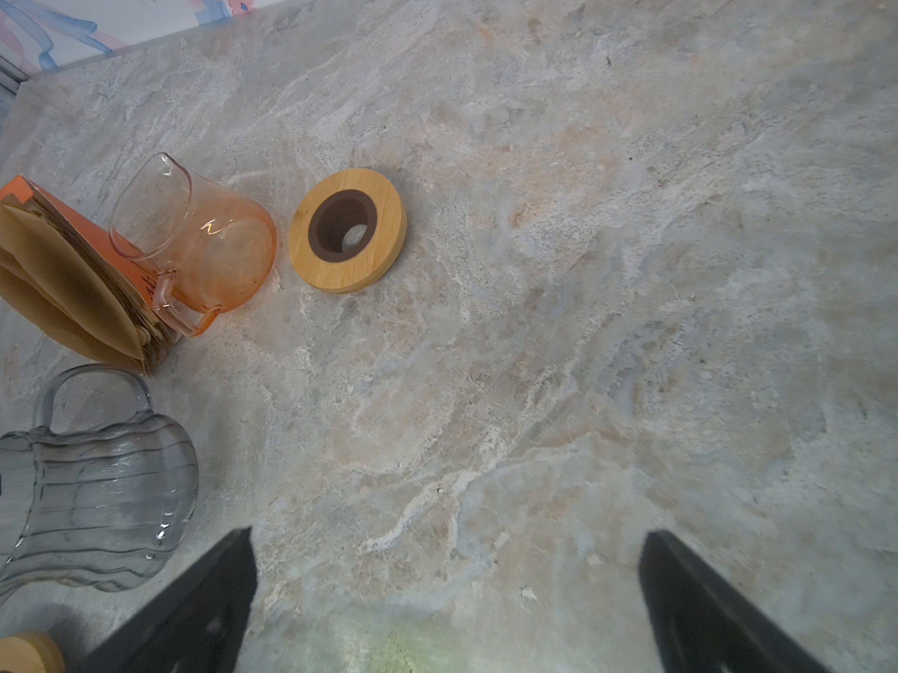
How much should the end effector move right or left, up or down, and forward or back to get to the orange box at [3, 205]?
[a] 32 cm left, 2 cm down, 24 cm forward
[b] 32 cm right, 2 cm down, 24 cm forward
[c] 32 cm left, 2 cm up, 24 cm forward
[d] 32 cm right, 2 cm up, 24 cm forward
c
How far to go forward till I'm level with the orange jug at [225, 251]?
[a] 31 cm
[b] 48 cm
a
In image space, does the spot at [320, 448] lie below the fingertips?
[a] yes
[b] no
b
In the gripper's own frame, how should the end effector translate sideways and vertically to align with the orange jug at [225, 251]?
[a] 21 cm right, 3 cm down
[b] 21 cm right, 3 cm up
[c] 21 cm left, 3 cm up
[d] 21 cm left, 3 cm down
d
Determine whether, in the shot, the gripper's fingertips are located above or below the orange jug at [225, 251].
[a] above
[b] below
b
